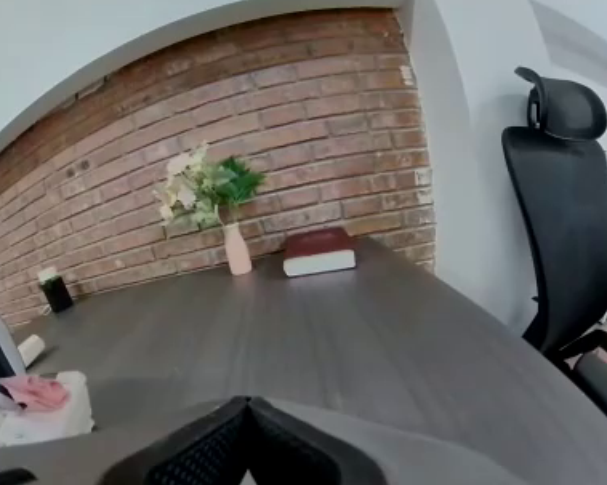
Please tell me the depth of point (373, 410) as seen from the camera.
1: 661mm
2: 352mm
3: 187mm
3
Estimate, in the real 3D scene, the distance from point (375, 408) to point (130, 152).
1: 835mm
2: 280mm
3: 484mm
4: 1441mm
1
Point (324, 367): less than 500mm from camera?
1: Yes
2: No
1
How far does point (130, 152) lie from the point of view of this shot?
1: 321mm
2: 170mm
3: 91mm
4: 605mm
4
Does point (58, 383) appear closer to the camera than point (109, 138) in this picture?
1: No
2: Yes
2
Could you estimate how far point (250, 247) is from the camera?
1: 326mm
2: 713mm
2
